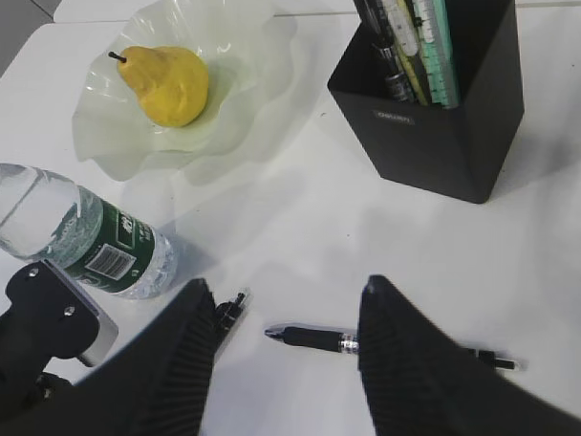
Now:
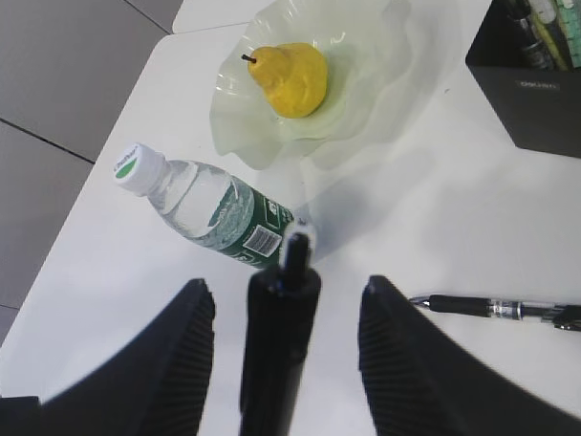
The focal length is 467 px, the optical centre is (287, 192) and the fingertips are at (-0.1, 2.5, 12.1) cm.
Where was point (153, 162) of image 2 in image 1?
out of view
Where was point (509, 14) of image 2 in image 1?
[374, 43]
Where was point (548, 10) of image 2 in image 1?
[411, 43]
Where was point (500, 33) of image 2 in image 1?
[364, 61]
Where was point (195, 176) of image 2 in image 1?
[32, 184]
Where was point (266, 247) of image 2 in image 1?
[115, 269]
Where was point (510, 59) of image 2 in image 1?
[372, 88]
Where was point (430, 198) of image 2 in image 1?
[297, 223]
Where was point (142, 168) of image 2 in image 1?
out of view
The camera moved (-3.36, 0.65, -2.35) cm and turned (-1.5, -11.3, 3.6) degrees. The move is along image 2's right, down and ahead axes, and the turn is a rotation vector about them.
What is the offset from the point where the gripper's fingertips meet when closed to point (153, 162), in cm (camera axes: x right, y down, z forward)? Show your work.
Same point in image 1: out of view, so can't triangulate
Depth by eye: about 31.3 cm
Right of the camera = (x - centre x) * depth / focal length = (153 - 287) * 31.3 / 467 = -9.0 cm
Down from the camera = (y - centre y) * depth / focal length = (162 - 192) * 31.3 / 467 = -2.0 cm
Offset = (right, down, depth) - fingertips = (-9.0, -2.0, 31.3) - (-0.1, 2.5, 12.1) = (-8.9, -4.5, 19.2) cm
Between the fingers? no
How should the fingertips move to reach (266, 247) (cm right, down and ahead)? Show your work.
Same point in image 1: (115, 269)
Lens distortion: small
With the camera's turn undone = (115, 269) rotated by (1.5, 11.3, -3.6) degrees = (219, 260)
Parallax in x = 219 - 266 = -47 px
Pixels from centre = 219 - 287 = -68 px
Depth = (focal length * move right - pixels from centre * move ahead) / parallax = (467 * (-3.36) - (-68) * (-2.35)) / (-47) = (-1569.12 - 159.8) / (-47) = -1728.92 / (-47) = 36.8 cm
Right of the camera = (x - centre x) * depth / focal length = (266 - 287) * 36.8 / 467 = -1.7 cm
Down from the camera = (y - centre y) * depth / focal length = (247 - 192) * 36.8 / 467 = 4.3 cm
Offset = (right, down, depth) - fingertips = (-1.7, 4.3, 36.8) - (-0.1, 2.5, 12.1) = (-1.6, 1.8, 24.7) cm
Between the fingers? no
